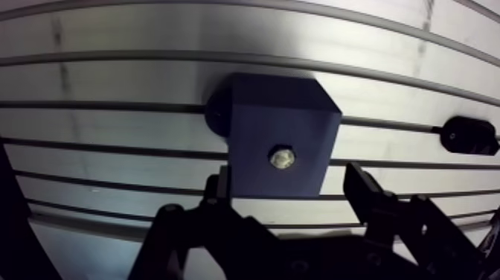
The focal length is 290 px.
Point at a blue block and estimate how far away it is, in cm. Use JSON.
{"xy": [279, 126], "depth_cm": 18.9}
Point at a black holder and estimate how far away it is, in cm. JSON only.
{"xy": [468, 135], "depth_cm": 25.5}
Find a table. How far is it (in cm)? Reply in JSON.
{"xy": [111, 81], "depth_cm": 23.9}
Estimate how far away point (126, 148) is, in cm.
28.3
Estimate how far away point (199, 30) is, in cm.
21.9
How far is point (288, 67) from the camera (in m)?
0.239
